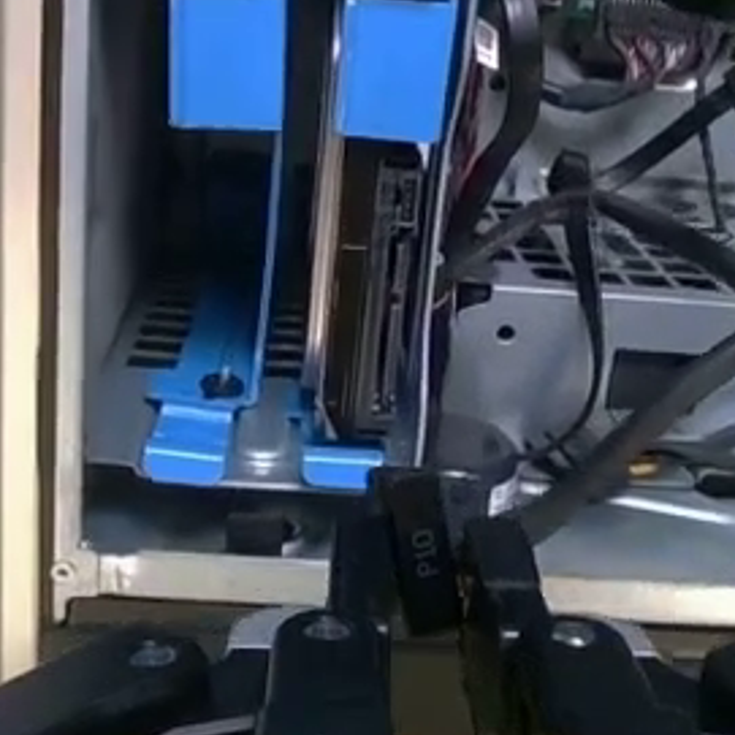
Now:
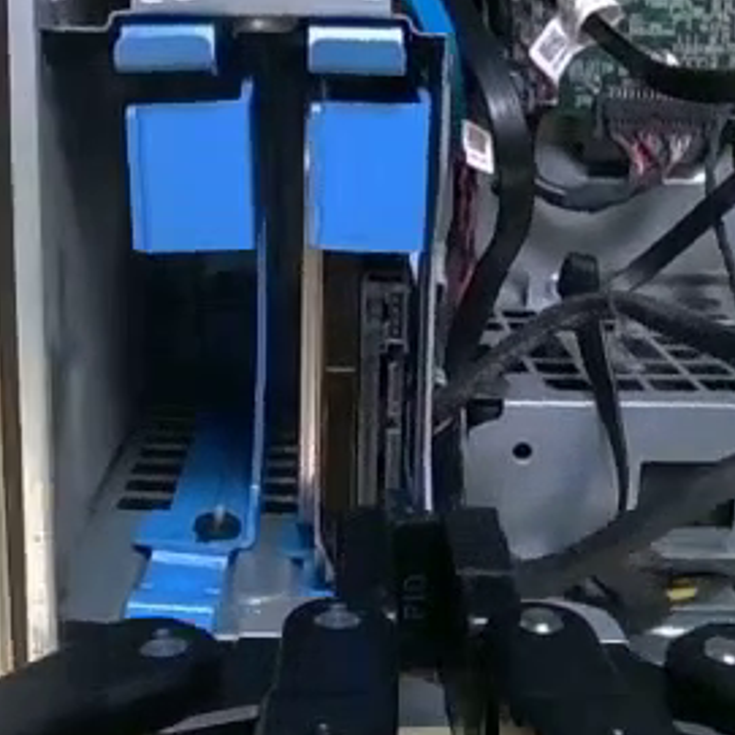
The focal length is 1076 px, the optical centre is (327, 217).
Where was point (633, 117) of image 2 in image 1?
[633, 23]
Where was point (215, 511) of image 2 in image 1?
[221, 372]
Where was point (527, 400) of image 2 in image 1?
[514, 286]
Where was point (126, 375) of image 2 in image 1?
[135, 240]
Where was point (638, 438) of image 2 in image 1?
[614, 327]
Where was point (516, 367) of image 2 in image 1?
[503, 255]
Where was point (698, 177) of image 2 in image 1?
[689, 85]
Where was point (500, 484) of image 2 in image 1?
[484, 361]
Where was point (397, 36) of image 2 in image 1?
out of view
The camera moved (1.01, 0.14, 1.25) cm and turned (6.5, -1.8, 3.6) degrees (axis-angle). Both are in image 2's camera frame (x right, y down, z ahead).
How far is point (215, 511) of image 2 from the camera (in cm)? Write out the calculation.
Match in image 1: (221, 372)
Lens distortion: small
Without the rotation = (221, 372) rotated by (-6.5, 1.8, -3.6) degrees = (267, 504)
Disparity in x = 267 − 215 = 52 px
Pixels from centre = 267 − 327 = -60 px
Depth = (focal length × move right − pixels from centre × move ahead) ÷ disparity = (1076 × 1.01 − (-60) × 1.25) ÷ 52 = (1086.76 − (-75)) ÷ 52 = 1161.76 ÷ 52 = 22.3 cm
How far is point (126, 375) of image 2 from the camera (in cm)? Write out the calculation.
Match in image 1: (135, 240)
Lens distortion: small
Without the rotation = (135, 240) rotated by (-6.5, 1.8, -3.6) degrees = (174, 374)
Disparity in x = 174 − 126 = 48 px
Pixels from centre = 174 − 327 = -153 px
Depth = (focal length × move right − pixels from centre × move ahead) ÷ disparity = (1076 × 1.01 − (-153) × 1.25) ÷ 48 = (1086.76 − (-191.25)) ÷ 48 = 1278.01 ÷ 48 = 26.6 cm
